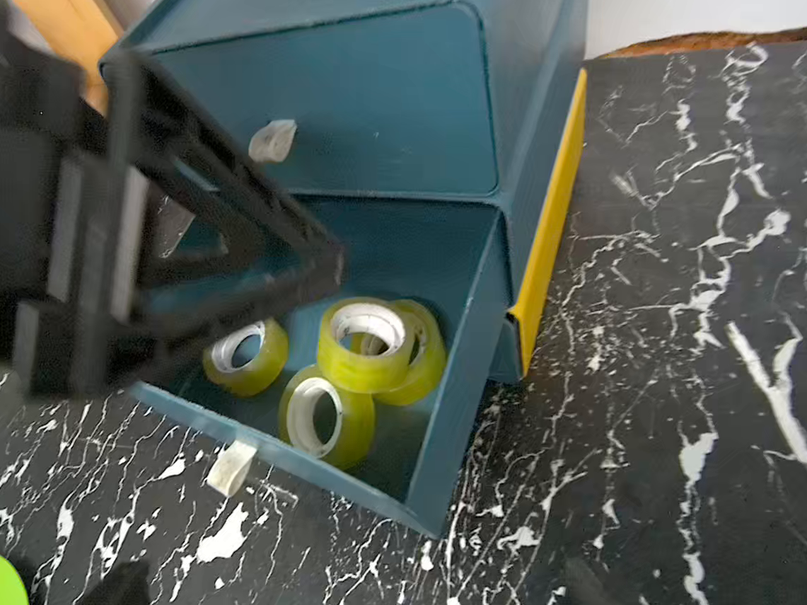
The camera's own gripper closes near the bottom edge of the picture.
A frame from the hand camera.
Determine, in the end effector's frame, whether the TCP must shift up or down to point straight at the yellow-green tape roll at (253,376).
Down.
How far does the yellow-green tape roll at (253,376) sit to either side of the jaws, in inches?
2.5 in to the left.
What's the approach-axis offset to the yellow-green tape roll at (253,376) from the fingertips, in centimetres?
16.7 cm.
